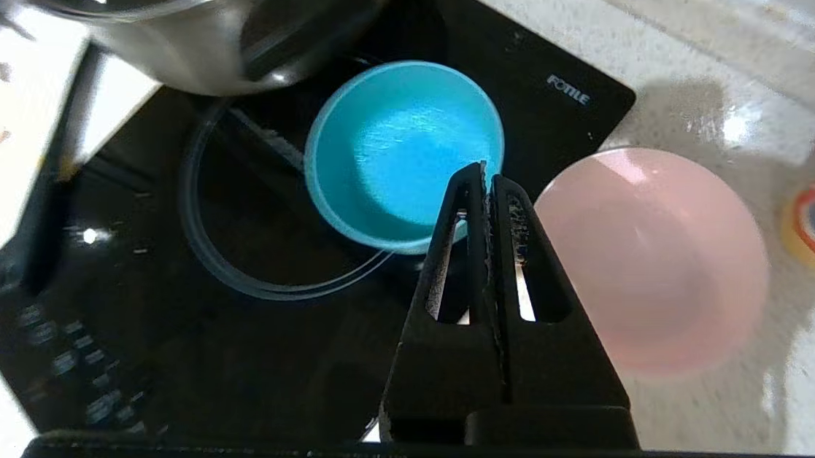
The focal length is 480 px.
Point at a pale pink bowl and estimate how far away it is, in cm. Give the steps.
Pixel: (651, 227)
Opposite edges: (611, 150), (719, 363)
Apparent size = √((719 − 611)² + (363 − 150)²) = 239 px
Physical size ≈ 13.6 cm
Distance = focal length × physical size ÷ apparent size = 480 × 13.6 ÷ 239 = 27.3 cm
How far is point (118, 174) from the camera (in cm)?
36.3
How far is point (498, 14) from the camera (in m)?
0.355
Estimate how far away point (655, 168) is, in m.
0.298
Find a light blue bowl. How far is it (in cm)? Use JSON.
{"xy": [408, 122], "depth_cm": 31.5}
